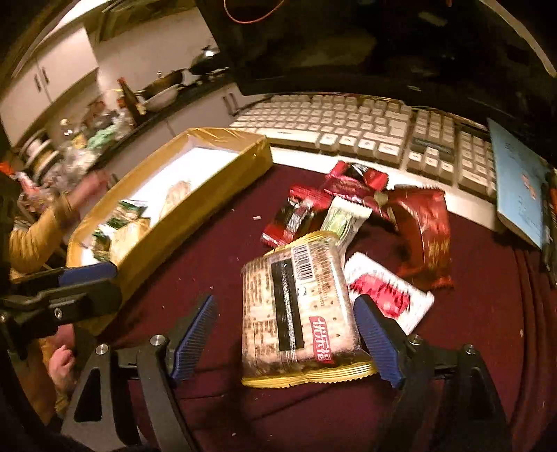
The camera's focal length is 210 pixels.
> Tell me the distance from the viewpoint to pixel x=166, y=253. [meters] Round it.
That's 0.20 meters.
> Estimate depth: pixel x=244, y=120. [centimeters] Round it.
It's about 33 centimeters away.
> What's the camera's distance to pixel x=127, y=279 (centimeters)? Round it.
Somewhere near 17 centimeters.
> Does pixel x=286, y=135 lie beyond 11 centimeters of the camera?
yep
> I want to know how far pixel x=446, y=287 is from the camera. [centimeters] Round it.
The depth is 12 centimeters.
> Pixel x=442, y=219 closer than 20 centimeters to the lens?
yep
